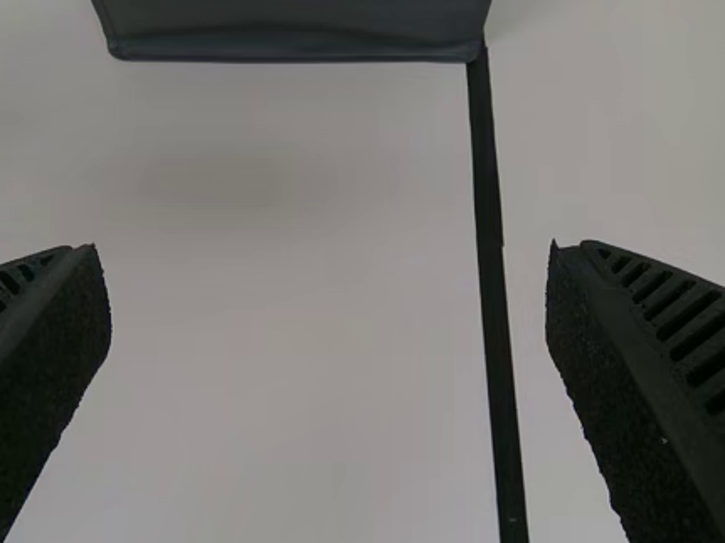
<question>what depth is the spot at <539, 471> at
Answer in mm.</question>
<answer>416 mm</answer>
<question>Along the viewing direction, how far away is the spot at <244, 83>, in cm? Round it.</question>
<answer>51 cm</answer>
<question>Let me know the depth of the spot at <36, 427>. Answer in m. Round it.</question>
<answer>0.09 m</answer>
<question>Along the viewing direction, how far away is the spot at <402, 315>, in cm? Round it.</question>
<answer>45 cm</answer>
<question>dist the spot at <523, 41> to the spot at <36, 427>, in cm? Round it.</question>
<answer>52 cm</answer>
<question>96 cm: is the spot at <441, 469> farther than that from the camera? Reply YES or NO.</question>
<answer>NO</answer>
